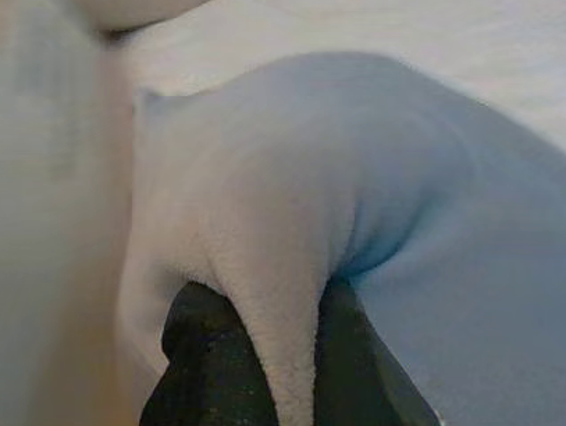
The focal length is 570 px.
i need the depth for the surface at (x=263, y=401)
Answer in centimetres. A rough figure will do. Approximately 6 centimetres
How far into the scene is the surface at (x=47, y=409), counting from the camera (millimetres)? Approximately 249 millimetres
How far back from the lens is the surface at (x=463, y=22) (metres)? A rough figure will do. Approximately 0.65 metres
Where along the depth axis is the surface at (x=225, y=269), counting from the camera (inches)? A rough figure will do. Approximately 3 inches
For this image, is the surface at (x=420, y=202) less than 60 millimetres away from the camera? Nope
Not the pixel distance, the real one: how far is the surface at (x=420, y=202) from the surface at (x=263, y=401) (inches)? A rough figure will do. Approximately 3 inches
